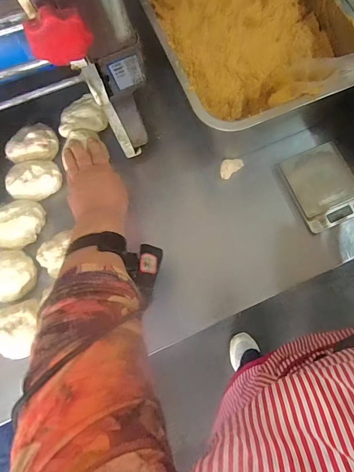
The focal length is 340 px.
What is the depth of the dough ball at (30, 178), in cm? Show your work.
Edges: (4, 181), (62, 181)
Actual size ≈ 8.8 cm
Size in pixels = 62 - 4 = 58 px
Distance = focal length × actual size / size in pixels = 340 × 8.8 / 58 = 51.6 cm
